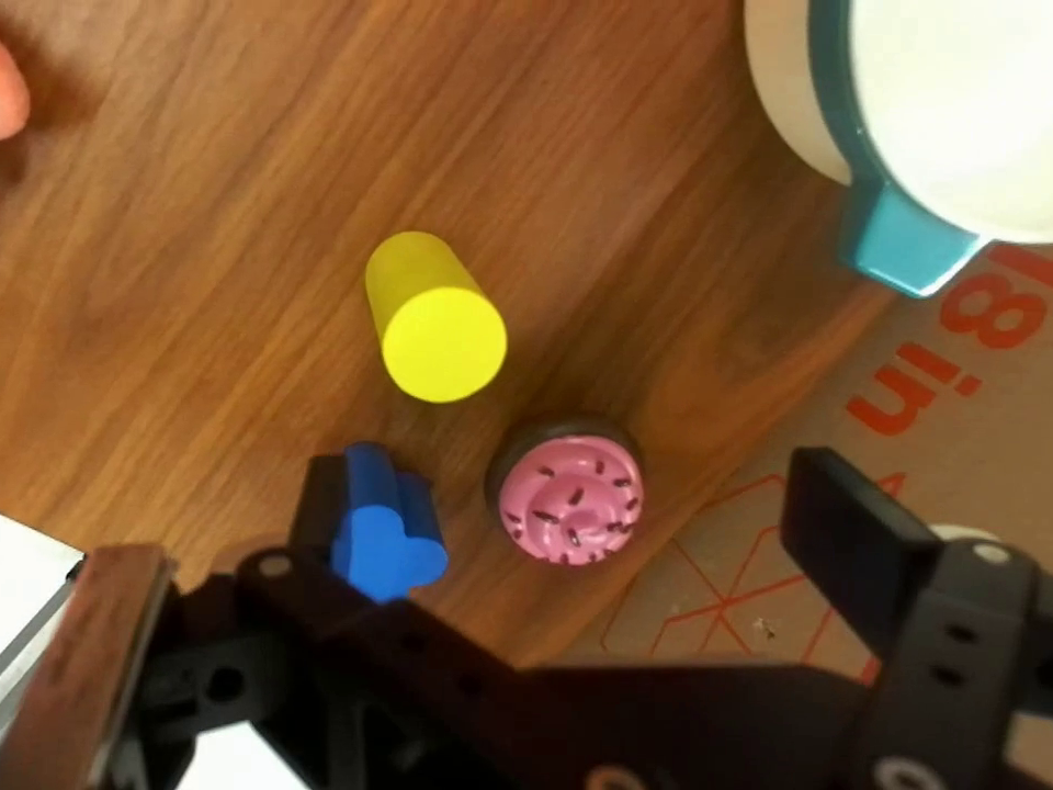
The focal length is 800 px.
Estimate, in the real 3D scene, the distance from the teal handle at (902, 245) to the yellow cylinder at (439, 319). No need to be exact.
-> 5 in
